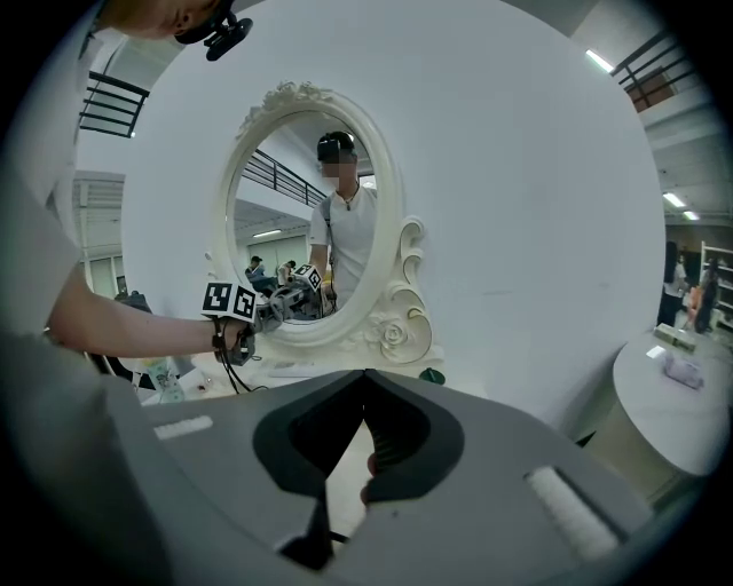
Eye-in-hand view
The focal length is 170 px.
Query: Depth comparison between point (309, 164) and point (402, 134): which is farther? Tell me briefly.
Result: Looks like point (309, 164).
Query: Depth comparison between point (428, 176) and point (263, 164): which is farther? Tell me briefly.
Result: Looks like point (263, 164).
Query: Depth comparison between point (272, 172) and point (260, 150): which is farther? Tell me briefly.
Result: Looks like point (272, 172).
